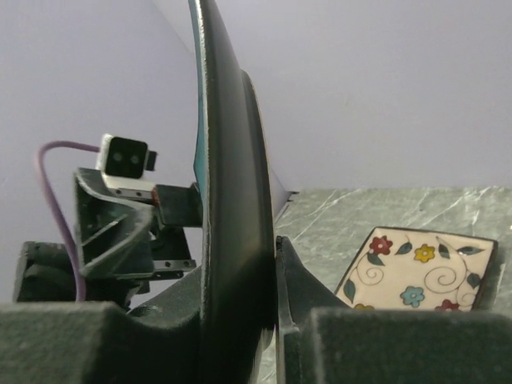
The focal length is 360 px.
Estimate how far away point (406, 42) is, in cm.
53.4
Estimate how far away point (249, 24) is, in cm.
67.8
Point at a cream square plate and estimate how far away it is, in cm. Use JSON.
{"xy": [418, 270], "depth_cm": 56.8}
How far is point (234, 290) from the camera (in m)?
0.08
